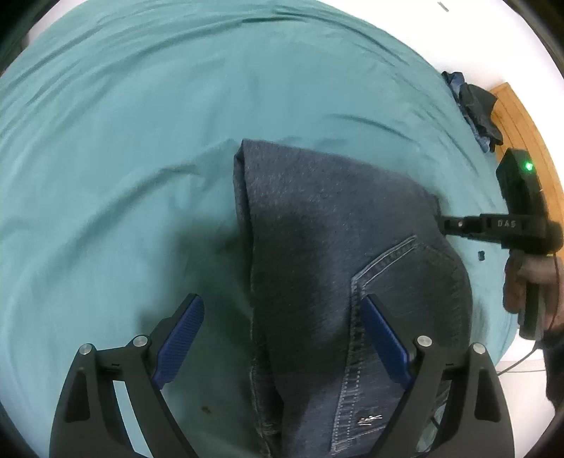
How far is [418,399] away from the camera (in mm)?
39

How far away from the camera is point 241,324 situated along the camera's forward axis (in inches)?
5.78

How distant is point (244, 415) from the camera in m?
0.128

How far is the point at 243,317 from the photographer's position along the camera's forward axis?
148 millimetres

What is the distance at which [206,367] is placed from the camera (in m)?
0.130

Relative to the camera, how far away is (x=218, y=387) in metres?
0.129

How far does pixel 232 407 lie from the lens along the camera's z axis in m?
0.127

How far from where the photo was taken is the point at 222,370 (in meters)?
0.134
